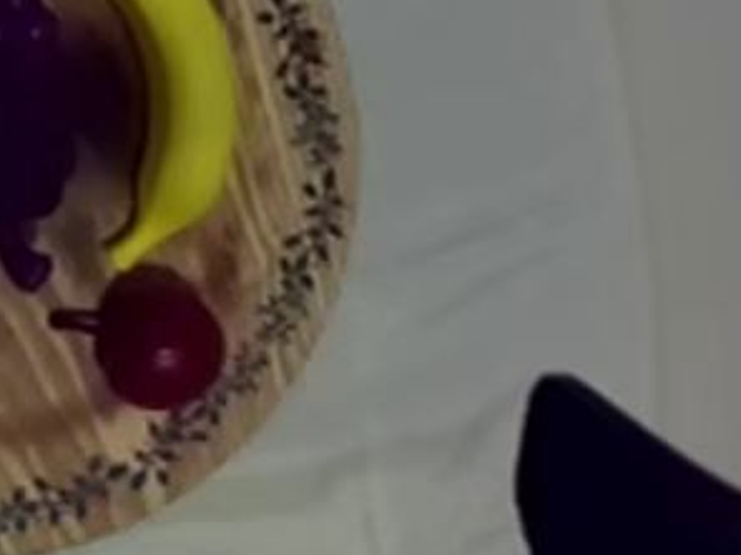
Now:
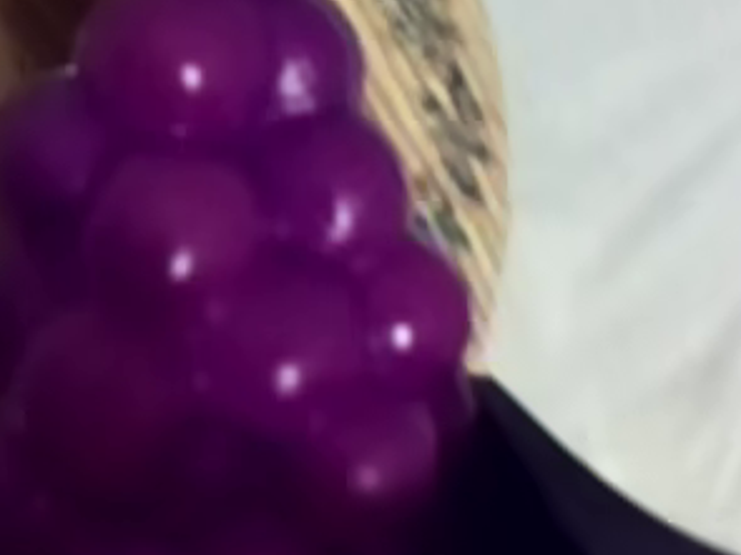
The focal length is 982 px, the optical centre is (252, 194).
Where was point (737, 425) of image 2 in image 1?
[492, 482]
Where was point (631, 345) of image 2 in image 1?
[428, 398]
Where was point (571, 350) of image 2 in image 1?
[386, 387]
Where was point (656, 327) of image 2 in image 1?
[448, 392]
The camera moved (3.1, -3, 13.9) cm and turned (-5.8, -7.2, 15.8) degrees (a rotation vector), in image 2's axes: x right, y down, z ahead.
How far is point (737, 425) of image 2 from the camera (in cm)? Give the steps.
In image 1: (492, 482)
Lens distortion: too large to triangulate
Estimated depth ≈ 30.9 cm
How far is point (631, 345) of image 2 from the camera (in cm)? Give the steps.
In image 1: (428, 398)
Lens distortion: too large to triangulate
Estimated depth ≈ 28.9 cm
